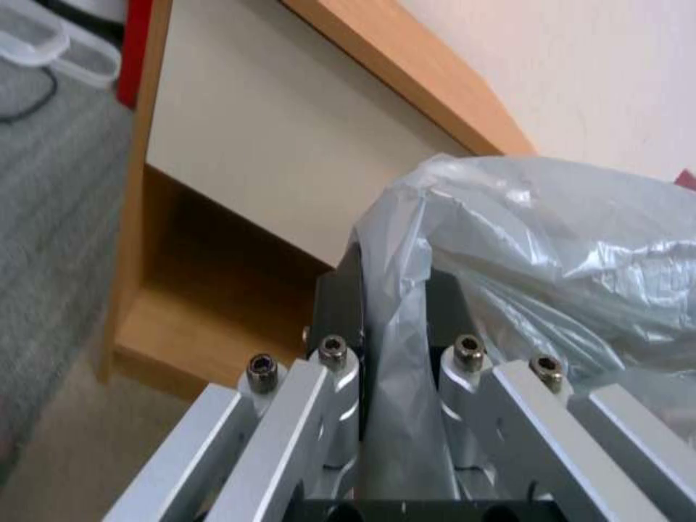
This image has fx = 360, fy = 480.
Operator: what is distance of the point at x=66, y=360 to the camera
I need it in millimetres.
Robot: 450 millimetres
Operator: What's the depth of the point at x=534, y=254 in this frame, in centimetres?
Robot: 12.9 centimetres
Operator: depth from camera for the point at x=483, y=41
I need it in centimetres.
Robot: 59.6 centimetres
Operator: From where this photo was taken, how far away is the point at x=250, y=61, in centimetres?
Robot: 26.6 centimetres
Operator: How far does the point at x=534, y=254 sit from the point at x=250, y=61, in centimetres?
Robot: 22.6 centimetres
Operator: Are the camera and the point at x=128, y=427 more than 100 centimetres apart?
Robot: no
